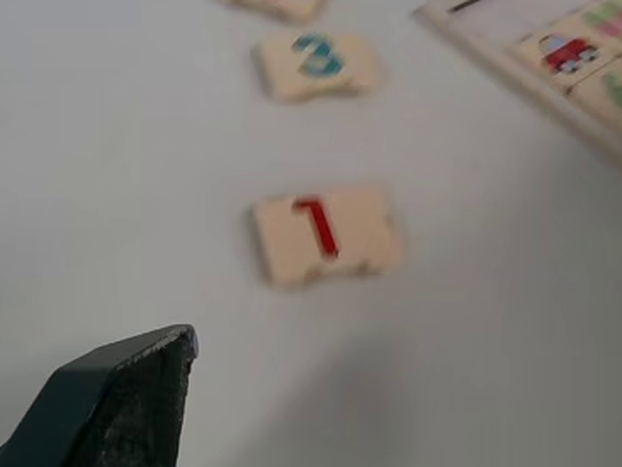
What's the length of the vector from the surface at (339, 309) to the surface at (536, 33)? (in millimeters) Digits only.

151

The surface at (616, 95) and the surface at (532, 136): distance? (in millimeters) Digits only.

41

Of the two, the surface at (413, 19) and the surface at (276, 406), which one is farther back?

surface at (413, 19)

